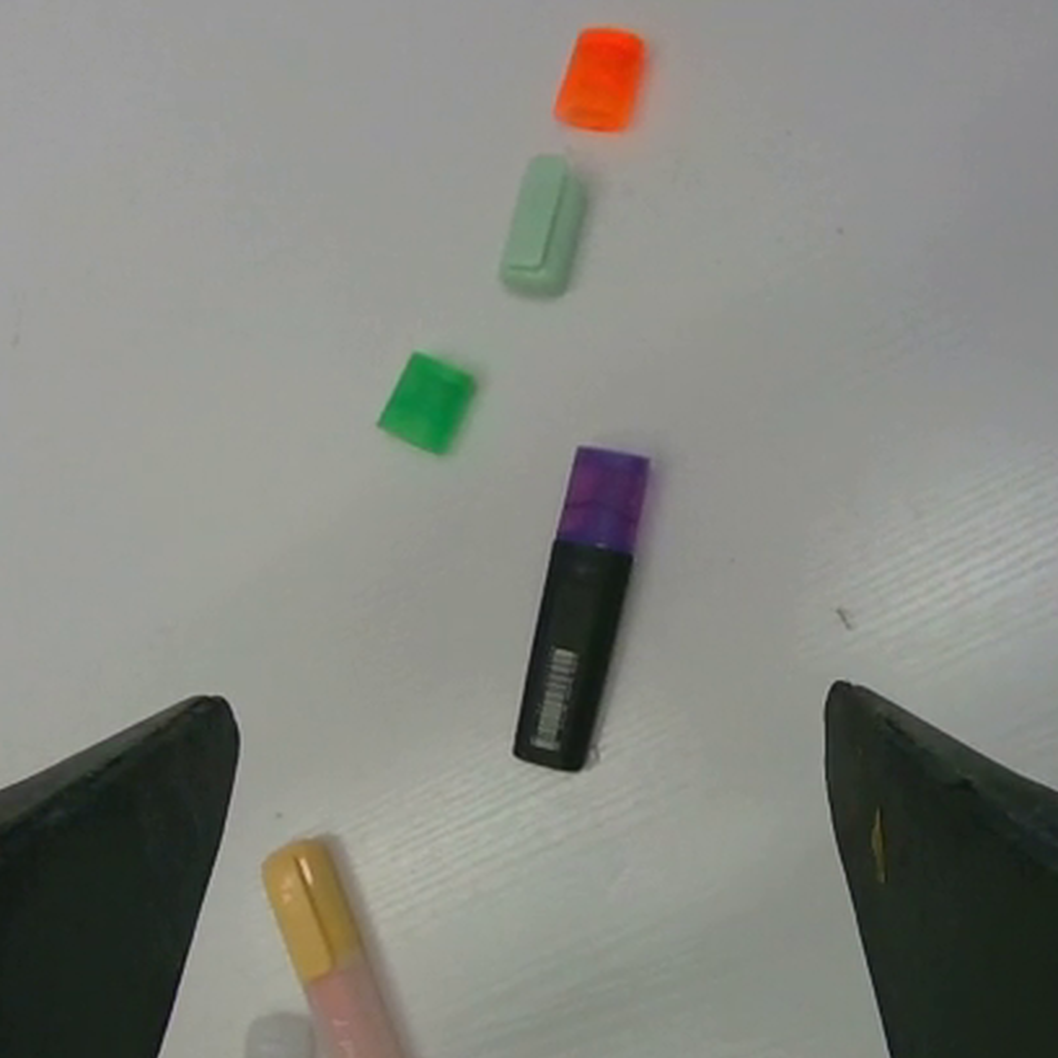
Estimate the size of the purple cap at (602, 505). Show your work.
Real size ~ 3.1 cm
Endpoints: (595, 544), (613, 450)
Apparent size = sqrt((613 - 595)**2 + (544 - 450)**2) = 96 px
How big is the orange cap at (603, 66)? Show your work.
Real size ~ 3.4 cm
Endpoints: (589, 127), (613, 29)
Apparent size = sqrt((613 - 589)**2 + (127 - 29)**2) = 101 px
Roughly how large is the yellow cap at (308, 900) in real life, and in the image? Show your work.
Real size ~ 4.2 cm
Endpoints: (289, 847), (333, 966)
Apparent size = sqrt((333 - 289)**2 + (966 - 847)**2) = 127 px
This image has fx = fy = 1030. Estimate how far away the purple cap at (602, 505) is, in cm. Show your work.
Distance from the camera = focal length * real size / apparent size = 1030 * 3.1 / 96 = 33.3 cm
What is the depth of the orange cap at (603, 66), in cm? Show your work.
Distance from the camera = focal length * real size / apparent size = 1030 * 3.4 / 101 = 34.7 cm
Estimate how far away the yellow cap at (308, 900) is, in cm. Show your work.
Distance from the camera = focal length * real size / apparent size = 1030 * 4.2 / 127 = 34.1 cm
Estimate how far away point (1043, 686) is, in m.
0.298
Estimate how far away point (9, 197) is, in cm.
45.0
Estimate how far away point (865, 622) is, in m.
0.316
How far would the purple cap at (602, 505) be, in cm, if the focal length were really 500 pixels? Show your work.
Distance from the camera = focal length * real size / apparent size = 500 * 3.1 / 96 = 16.1 cm
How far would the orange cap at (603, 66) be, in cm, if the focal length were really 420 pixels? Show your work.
Distance from the camera = focal length * real size / apparent size = 420 * 3.4 / 101 = 14.1 cm
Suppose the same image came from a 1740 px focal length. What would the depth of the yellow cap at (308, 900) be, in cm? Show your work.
Distance from the camera = focal length * real size / apparent size = 1740 * 4.2 / 127 = 57.5 cm
